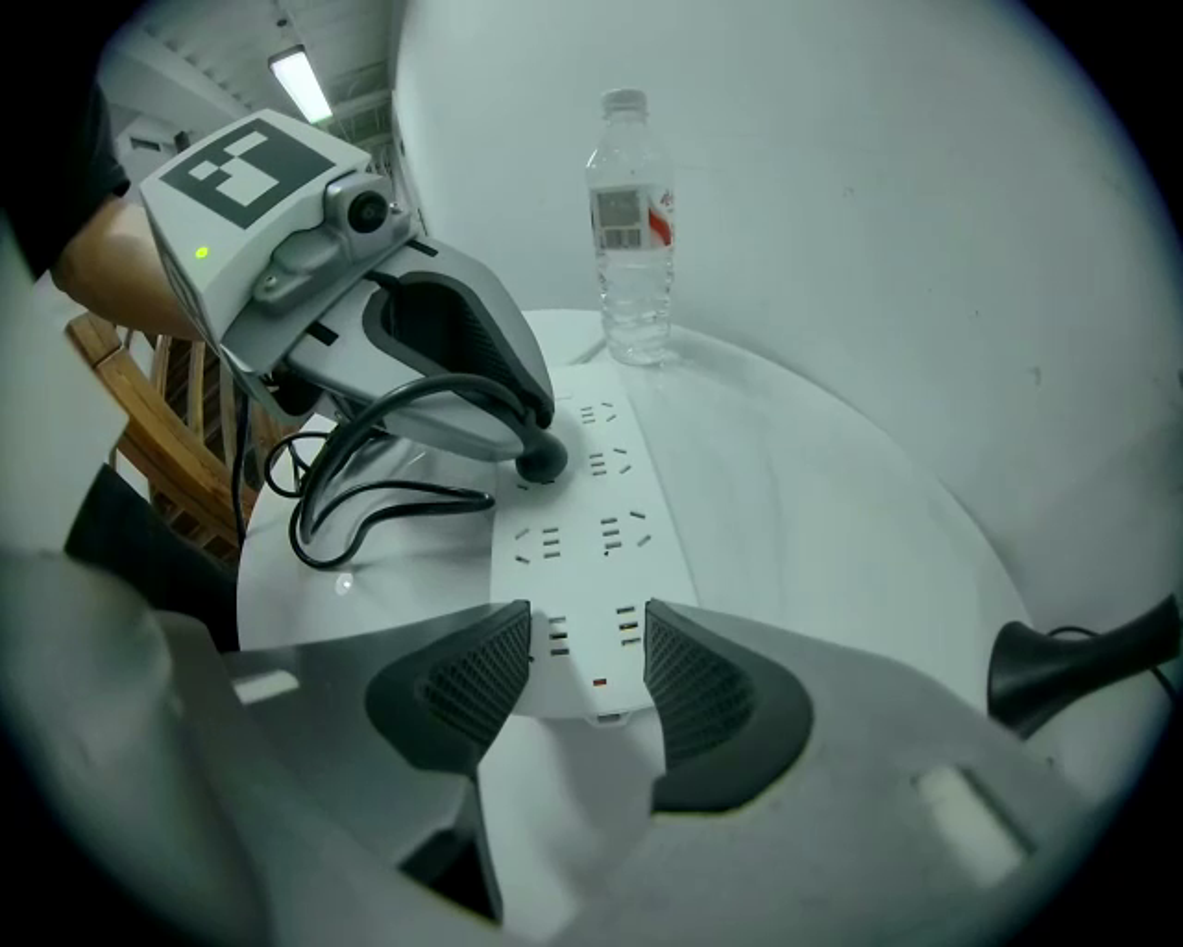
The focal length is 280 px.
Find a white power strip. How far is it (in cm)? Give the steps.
Pixel: (585, 544)
Endpoints: (493, 565), (674, 529)
Apparent span = sqrt((674 - 493)^2 + (565 - 529)^2) = 185 px
Real span ≈ 8.9 cm
Depth = focal length * real span / apparent span = 280 * 8.9 / 185 = 13.5 cm
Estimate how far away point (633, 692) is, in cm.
9.0
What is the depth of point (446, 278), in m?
0.10
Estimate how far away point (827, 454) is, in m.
0.18
